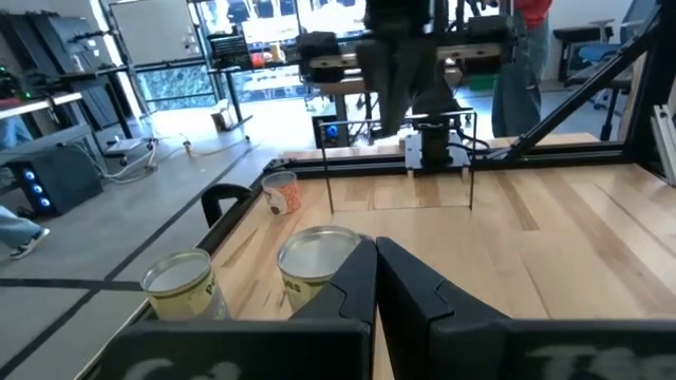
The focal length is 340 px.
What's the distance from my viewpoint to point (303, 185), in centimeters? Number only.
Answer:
73.1
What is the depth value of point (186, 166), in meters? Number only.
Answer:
3.540
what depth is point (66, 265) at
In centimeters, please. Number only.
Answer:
213.0
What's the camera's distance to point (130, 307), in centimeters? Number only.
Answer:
170.0
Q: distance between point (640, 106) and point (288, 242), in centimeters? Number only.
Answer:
68.5
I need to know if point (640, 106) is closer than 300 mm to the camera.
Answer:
No.
